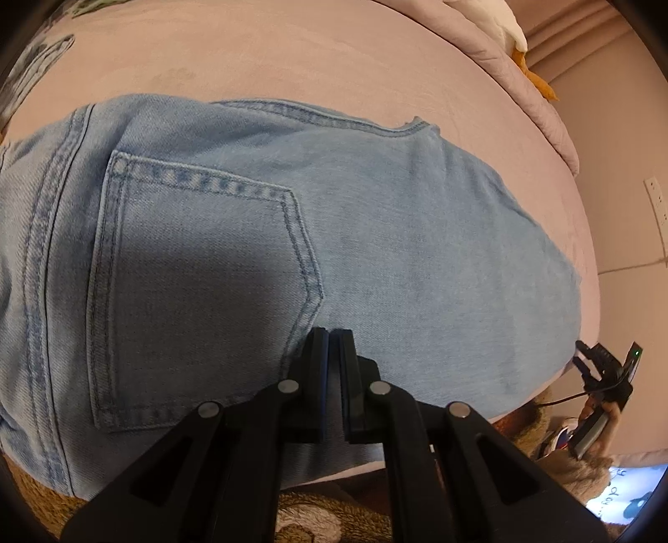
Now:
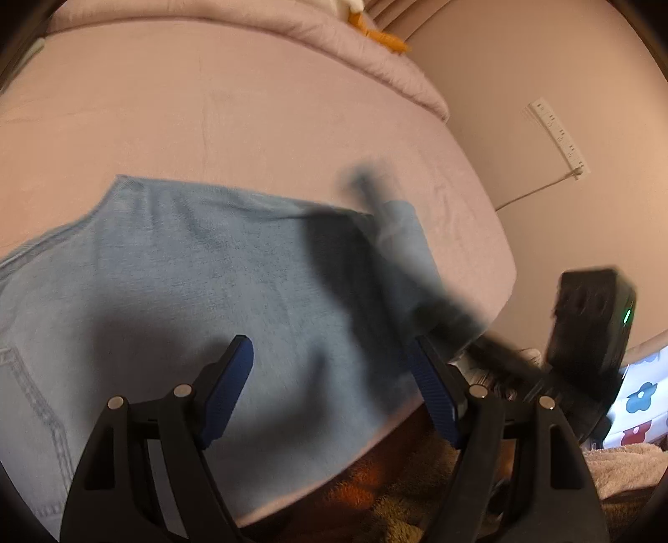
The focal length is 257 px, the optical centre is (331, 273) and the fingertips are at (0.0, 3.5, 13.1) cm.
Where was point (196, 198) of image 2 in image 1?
[478, 167]
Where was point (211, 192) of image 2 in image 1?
[486, 168]
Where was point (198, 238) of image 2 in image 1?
[475, 196]
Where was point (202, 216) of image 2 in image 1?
[481, 182]
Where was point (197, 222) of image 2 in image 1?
[478, 185]
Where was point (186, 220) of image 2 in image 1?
[470, 179]
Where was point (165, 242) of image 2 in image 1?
[455, 186]
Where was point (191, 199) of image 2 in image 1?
[476, 167]
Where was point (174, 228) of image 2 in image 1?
[461, 180]
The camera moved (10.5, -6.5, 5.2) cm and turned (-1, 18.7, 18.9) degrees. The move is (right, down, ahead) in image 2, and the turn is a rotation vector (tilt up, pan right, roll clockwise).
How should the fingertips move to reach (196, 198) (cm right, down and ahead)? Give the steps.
Match in image 1: (478, 167)
Lens distortion: too large to triangulate
Depth ≈ 12.6 cm
Right of the camera ≈ -7.6 cm
Down from the camera ≈ -4.2 cm
From the fingertips = (right, down, depth) − fingertips = (-7.6, -4.2, 12.6) − (0.0, 3.5, 13.1) = (-7.6, -7.7, -0.5) cm
Between the fingers? no
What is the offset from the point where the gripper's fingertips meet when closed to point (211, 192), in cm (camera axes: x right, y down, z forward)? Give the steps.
Match in image 1: (486, 168)
Lens distortion: too large to triangulate
Depth ≈ 13.3 cm
Right of the camera ≈ -7.1 cm
Down from the camera ≈ -4.7 cm
From the fingertips = (right, down, depth) − fingertips = (-7.1, -4.7, 13.3) − (0.0, 3.5, 13.1) = (-7.1, -8.2, 0.2) cm
Between the fingers? no
